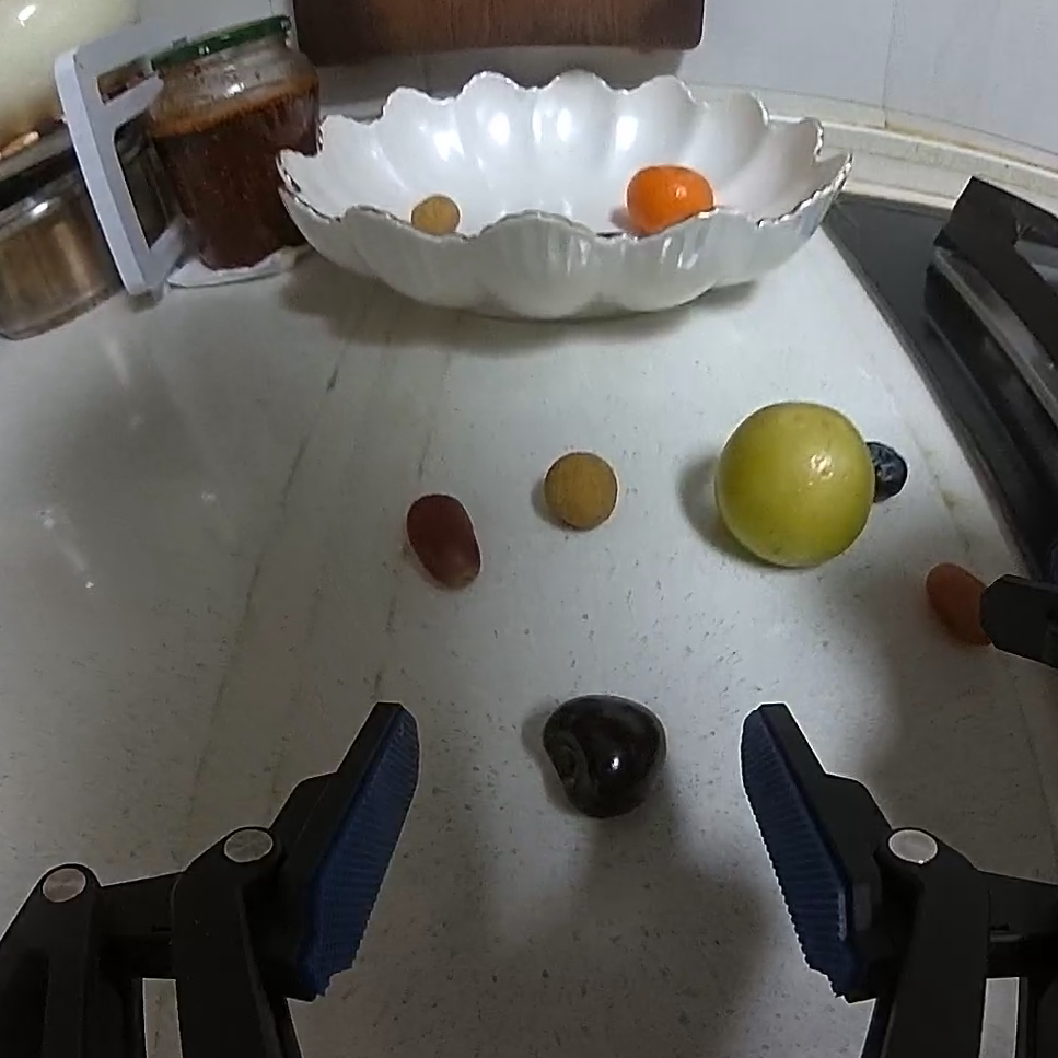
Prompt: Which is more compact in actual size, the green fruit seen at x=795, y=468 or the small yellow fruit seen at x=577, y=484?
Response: The small yellow fruit.

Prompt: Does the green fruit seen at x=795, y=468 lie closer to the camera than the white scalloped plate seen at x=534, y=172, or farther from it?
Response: Closer.

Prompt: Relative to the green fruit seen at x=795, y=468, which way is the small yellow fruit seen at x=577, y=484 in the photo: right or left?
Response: Left.

